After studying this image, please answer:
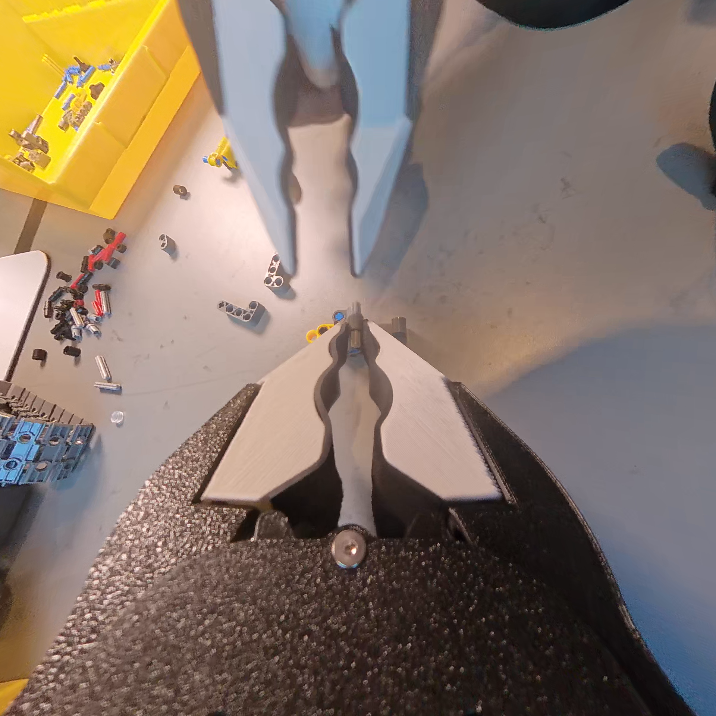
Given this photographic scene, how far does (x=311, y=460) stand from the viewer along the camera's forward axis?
0.072 m

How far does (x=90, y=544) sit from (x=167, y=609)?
21.9cm

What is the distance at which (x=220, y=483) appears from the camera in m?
0.067

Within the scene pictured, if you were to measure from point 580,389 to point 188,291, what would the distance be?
25.1cm

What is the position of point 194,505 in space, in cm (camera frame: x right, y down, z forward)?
(-3.4, 3.1, 6.2)

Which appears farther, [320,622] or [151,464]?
[151,464]

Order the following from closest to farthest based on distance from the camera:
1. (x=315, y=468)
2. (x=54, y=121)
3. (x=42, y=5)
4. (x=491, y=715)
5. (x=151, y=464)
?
(x=491, y=715), (x=315, y=468), (x=151, y=464), (x=42, y=5), (x=54, y=121)

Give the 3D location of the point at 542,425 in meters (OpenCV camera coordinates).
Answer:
(0.081, 0.030, 0.132)

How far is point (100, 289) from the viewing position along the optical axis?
25.2cm

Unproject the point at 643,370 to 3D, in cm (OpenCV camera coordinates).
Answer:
(12.0, 0.5, 12.6)

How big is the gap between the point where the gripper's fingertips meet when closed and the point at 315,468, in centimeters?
9.3

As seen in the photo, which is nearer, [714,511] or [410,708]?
[410,708]

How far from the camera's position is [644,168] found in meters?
0.147

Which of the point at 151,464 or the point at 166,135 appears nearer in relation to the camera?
the point at 151,464

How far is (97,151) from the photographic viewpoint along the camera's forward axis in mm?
241

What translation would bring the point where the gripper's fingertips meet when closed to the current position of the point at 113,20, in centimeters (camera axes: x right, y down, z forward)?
(-24.5, -32.4, 14.8)

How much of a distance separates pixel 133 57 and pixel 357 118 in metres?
0.260

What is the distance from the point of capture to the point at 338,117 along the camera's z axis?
0.589 ft

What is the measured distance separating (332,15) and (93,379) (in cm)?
27.2

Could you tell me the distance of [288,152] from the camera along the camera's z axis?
0.407 ft

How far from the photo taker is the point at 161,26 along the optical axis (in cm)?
24.7

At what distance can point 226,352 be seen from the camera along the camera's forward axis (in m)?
0.199

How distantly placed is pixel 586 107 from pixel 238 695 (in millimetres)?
261

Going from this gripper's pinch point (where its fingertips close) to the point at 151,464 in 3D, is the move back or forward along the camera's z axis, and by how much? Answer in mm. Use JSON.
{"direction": "forward", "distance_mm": 41}

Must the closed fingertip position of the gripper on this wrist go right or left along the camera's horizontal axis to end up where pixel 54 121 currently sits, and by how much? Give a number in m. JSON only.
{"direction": "left", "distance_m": 0.376}

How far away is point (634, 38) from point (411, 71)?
158 mm

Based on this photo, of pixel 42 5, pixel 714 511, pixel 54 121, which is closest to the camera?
pixel 714 511
